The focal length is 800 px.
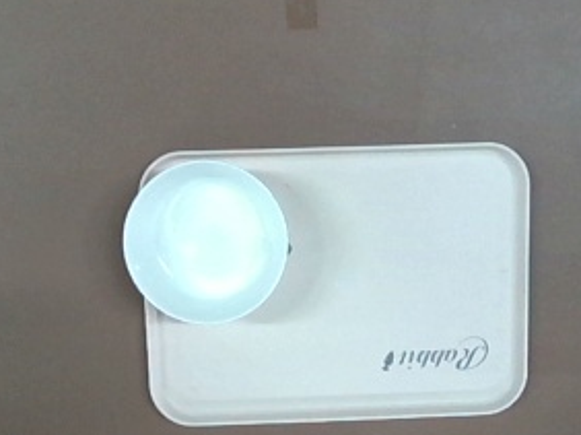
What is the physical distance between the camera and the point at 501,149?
636 mm

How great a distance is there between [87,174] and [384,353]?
0.276m

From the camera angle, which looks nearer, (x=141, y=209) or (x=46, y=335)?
(x=141, y=209)

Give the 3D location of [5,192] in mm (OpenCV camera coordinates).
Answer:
(-224, -19, 625)

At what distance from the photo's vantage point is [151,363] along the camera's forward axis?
638mm

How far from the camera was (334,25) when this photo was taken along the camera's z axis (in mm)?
626

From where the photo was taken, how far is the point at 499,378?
25.54 inches

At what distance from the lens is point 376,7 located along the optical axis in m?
0.627

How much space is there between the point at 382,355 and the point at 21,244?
302 mm

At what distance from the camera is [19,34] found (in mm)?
618

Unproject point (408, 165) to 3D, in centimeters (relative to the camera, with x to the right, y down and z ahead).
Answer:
(9.3, -4.0, 63.5)

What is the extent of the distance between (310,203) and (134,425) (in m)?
0.231

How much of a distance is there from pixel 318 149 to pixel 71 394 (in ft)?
0.920

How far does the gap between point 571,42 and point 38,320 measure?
0.474m

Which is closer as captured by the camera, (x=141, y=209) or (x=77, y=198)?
(x=141, y=209)

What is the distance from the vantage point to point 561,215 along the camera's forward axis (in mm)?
643

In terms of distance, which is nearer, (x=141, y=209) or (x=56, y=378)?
(x=141, y=209)

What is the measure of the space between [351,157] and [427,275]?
11.2cm

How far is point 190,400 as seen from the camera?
0.641 metres

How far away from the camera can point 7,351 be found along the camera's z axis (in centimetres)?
63.3

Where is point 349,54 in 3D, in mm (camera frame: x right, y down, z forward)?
(45, -125, 628)
